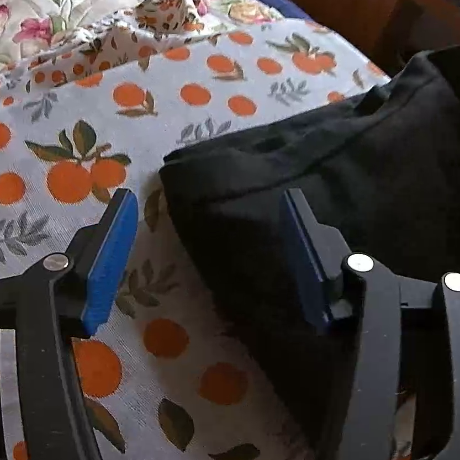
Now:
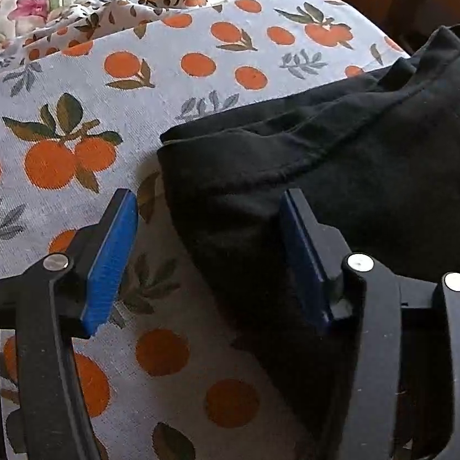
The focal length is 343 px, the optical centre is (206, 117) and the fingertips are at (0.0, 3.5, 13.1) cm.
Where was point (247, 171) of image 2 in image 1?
[237, 184]
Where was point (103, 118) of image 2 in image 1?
[114, 142]
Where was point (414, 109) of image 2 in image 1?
[385, 132]
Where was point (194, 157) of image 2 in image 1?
[192, 174]
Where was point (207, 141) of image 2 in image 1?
[202, 160]
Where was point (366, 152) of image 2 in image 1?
[343, 170]
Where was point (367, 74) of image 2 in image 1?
[347, 100]
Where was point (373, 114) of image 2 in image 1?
[348, 137]
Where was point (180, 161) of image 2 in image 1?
[179, 178]
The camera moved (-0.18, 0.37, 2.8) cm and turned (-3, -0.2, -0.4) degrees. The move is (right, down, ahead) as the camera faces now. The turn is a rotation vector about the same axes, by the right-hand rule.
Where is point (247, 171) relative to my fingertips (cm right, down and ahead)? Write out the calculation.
Match in image 1: (237, 184)
Lens distortion: too large to triangulate
Estimated depth ≈ 13.3 cm
Right of the camera = (x - centre x) · depth / focal length = (247 - 206) · 13.3 / 343 = 1.6 cm
Down from the camera = (y - centre y) · depth / focal length = (171 - 117) · 13.3 / 343 = 2.1 cm
From the fingertips = (right, down, depth) - fingertips = (1.6, 2.1, 13.3) - (0.0, 3.5, 13.1) = (1.6, -1.4, 0.2) cm
Is that point where the fingertips would close? maybe
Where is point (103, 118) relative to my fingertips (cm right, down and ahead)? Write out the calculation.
Match in image 1: (114, 142)
Lens distortion: small
With the camera's turn undone = (114, 142) rotated by (3, 0.2, 0.4) degrees = (115, 123)
Parallax in x = 115 - 103 = 12 px
Pixels from centre = 115 - 206 = -91 px
Depth = (focal length · move right - pixels from centre · move ahead) / parallax = (343 · (-0.18) - (-91) · 2.8) / 12 = (-61.74 - (-254.8)) / 12 = 193.06 / 12 = 16.1 cm
Right of the camera ≈ -5.0 cm
Down from the camera ≈ 0.1 cm
From the fingertips = (right, down, depth) - fingertips = (-5.0, 0.1, 16.1) - (0.0, 3.5, 13.1) = (-5.0, -3.4, 3.0) cm
Is that point where the fingertips would close? no
